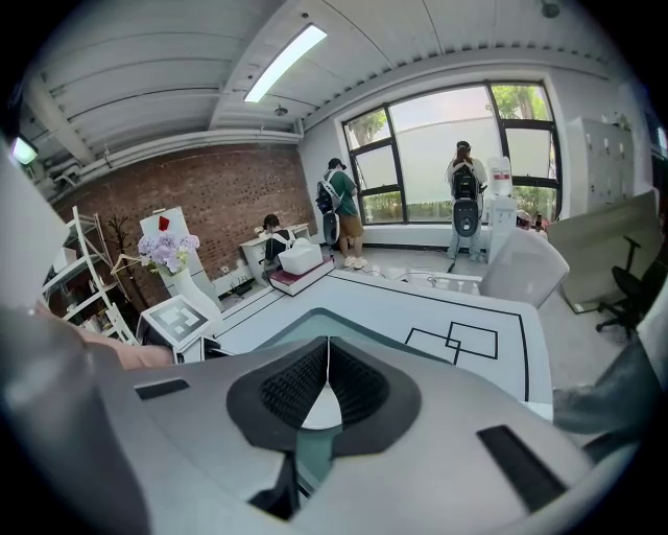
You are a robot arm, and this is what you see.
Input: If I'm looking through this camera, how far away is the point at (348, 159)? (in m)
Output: Around 2.83 metres.
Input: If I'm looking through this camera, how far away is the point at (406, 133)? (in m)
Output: Around 2.05 metres.
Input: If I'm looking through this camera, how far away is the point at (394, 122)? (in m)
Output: Around 2.08 metres.
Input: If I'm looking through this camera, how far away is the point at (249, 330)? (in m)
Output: Around 0.38 metres.
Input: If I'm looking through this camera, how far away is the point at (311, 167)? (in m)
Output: Around 3.27 metres.
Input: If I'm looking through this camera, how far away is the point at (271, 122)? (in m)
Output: Around 2.48 metres.
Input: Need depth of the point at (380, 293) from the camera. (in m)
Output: About 0.42 metres from the camera.
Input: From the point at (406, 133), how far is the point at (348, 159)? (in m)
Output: Close to 1.22 metres.
